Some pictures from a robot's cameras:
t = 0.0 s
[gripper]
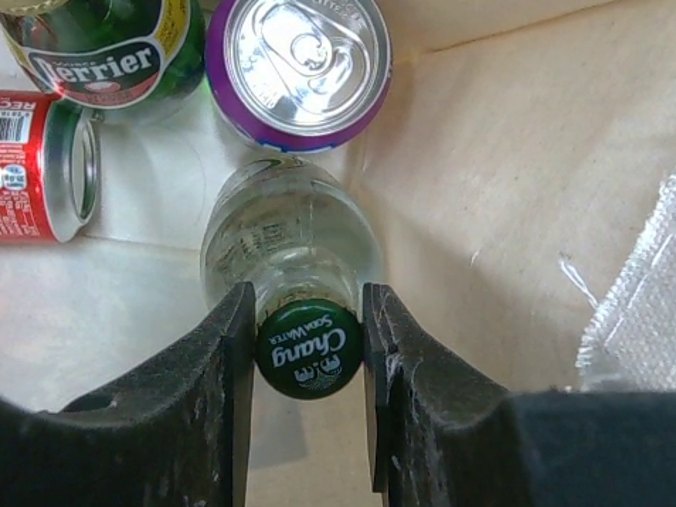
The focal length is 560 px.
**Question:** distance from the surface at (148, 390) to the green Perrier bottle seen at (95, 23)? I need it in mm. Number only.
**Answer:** 107

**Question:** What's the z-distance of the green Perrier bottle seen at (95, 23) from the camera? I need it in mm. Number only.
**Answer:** 140

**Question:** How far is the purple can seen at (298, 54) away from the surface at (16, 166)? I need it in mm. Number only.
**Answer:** 119

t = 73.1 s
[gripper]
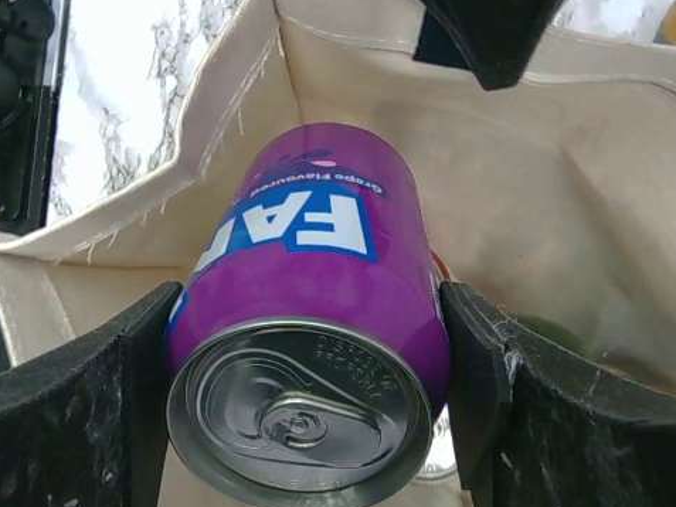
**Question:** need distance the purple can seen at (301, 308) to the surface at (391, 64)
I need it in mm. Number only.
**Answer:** 127

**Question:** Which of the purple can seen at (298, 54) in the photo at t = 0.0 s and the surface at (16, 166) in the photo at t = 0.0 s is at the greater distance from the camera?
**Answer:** surface at (16, 166) in the photo at t = 0.0 s

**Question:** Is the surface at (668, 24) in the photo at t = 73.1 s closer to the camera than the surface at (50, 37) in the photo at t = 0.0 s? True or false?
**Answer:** False

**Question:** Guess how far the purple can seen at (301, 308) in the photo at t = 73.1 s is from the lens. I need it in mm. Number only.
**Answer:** 104

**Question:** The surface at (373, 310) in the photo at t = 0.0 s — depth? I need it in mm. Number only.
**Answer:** 138

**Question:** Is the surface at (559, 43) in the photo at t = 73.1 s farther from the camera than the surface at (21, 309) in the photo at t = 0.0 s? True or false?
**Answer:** False

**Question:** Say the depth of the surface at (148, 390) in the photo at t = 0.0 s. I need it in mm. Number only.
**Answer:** 76

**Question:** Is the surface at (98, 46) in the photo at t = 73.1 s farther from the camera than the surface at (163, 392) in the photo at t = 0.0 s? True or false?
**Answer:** True

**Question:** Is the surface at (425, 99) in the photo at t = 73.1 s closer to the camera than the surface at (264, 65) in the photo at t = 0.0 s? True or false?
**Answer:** False

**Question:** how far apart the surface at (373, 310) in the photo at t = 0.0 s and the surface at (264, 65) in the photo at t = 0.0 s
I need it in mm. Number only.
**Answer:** 86

